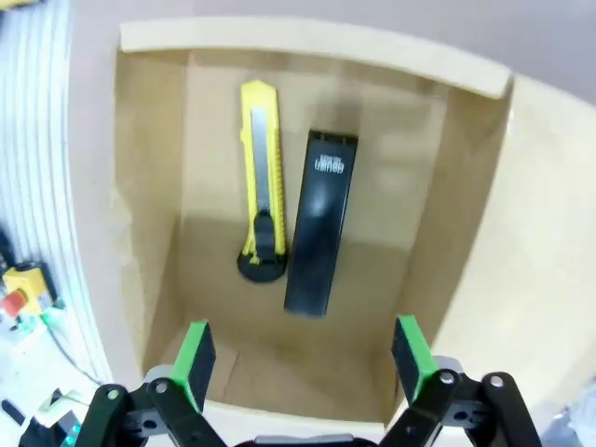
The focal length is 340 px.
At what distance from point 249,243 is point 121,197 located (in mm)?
105

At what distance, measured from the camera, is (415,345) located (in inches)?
4.44

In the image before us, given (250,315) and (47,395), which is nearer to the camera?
(250,315)

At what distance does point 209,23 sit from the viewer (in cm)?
11.9

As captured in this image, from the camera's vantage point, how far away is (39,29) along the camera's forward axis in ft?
1.03

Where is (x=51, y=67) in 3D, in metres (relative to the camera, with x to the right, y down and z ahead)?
(-0.341, -0.225, 0.336)

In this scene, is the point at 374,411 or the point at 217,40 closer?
the point at 217,40

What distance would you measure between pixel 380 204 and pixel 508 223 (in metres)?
0.10

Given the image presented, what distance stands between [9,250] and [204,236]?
0.51 m

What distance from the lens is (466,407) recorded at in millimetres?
85

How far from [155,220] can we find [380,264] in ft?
0.54

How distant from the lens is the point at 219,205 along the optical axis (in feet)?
0.80

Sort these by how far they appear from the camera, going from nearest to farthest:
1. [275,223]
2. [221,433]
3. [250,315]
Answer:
[275,223], [250,315], [221,433]

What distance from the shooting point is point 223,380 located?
0.23 m

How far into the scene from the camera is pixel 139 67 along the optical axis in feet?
0.49

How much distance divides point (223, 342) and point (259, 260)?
87 millimetres

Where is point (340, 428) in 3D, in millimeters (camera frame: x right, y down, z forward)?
(29, 136, 203)

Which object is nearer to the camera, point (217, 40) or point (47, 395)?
point (217, 40)

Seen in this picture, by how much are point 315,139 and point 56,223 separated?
1.492 ft

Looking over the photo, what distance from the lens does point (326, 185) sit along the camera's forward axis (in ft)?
0.63

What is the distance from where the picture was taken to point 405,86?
196 millimetres

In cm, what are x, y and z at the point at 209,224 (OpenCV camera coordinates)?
(-6.8, -0.4, 25.0)

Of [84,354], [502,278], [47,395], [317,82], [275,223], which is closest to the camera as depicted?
[502,278]
